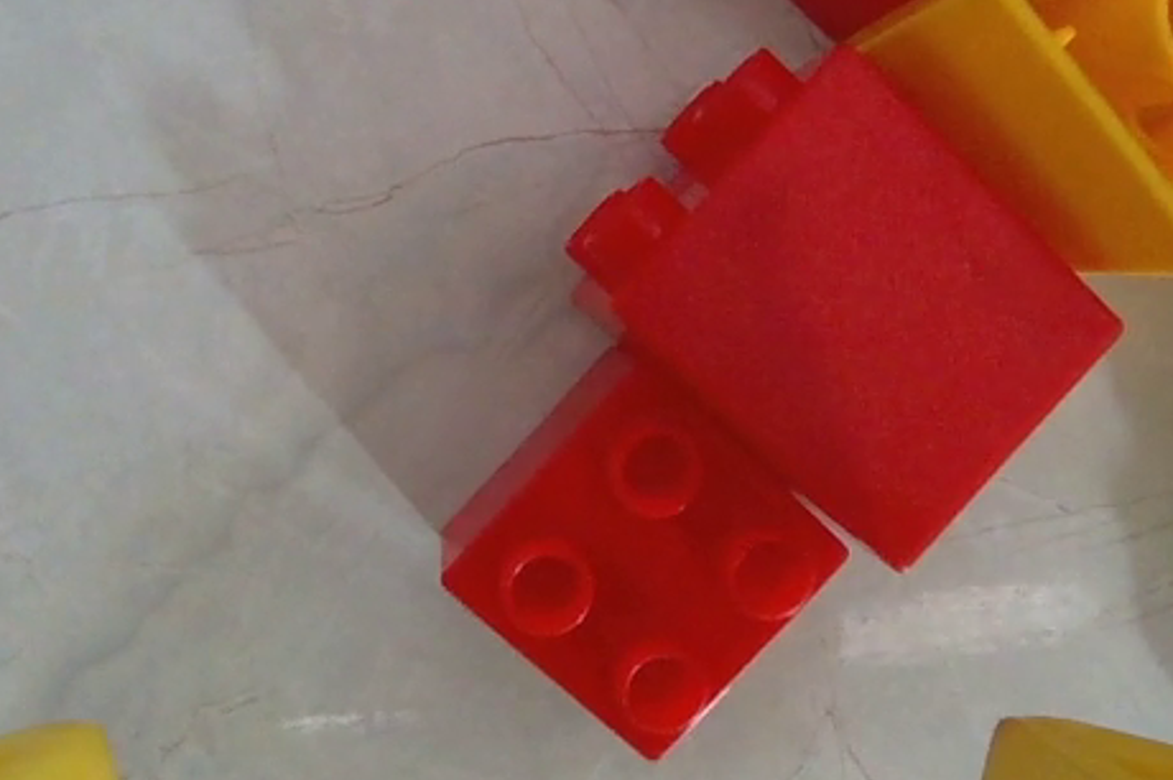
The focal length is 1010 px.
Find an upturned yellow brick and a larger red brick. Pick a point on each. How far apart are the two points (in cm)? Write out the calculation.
Upturned yellow brick: pixel (1130, 36), depth ≈ 8.1 cm
Larger red brick: pixel (863, 304), depth ≈ 9.0 cm
Difference across the image ≈ 2.9 cm
Depth difference = 9.0 − 8.1 = 0.9 cm
Distance = √(difference across the image² + depth difference²) = √(2.9² + 0.9²) = 3.0 cm
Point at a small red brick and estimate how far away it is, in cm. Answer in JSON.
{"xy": [646, 585], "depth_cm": 10.2}
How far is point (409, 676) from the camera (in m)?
0.123
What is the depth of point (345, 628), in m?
0.121
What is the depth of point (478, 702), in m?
0.124
